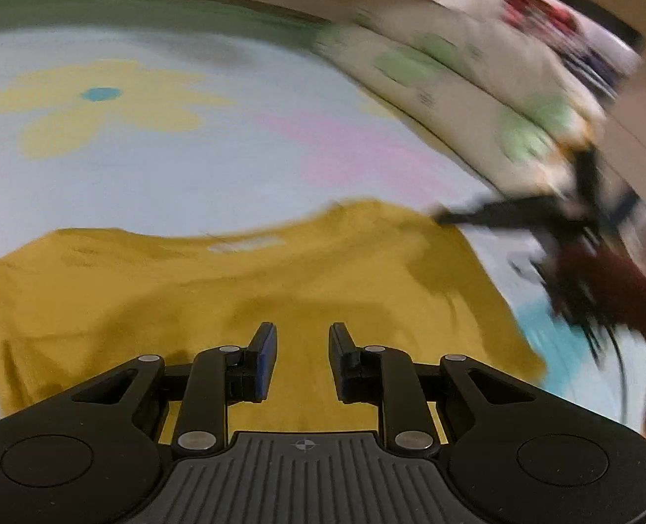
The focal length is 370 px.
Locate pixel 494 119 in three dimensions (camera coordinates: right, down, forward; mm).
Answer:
(296, -243, 553)

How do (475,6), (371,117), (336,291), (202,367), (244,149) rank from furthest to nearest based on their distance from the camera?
(475,6) → (371,117) → (244,149) → (336,291) → (202,367)

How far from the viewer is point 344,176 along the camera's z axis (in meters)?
0.390

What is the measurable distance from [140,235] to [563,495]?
253mm

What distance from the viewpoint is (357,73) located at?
0.696 meters

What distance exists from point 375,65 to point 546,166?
38.3 centimetres

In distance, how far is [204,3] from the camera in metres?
0.757

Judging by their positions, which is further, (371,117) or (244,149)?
(371,117)

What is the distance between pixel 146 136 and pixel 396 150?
340mm

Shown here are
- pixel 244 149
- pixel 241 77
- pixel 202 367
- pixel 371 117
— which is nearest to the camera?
pixel 202 367

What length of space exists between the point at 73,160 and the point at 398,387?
29.9cm

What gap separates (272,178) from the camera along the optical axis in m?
0.336

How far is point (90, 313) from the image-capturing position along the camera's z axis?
0.170 metres

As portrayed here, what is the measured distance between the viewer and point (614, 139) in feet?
2.977

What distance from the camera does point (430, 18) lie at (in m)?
0.605

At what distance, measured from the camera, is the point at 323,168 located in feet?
1.264

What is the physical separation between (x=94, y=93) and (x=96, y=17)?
37.8 cm

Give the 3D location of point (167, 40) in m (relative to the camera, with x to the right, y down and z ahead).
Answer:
(-0.266, -0.385, 0.518)

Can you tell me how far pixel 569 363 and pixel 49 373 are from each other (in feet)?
1.433

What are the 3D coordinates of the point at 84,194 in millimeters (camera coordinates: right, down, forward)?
(-176, -49, 230)

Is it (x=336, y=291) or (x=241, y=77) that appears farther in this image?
(x=241, y=77)

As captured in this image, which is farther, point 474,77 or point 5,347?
point 474,77

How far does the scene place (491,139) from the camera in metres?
0.559
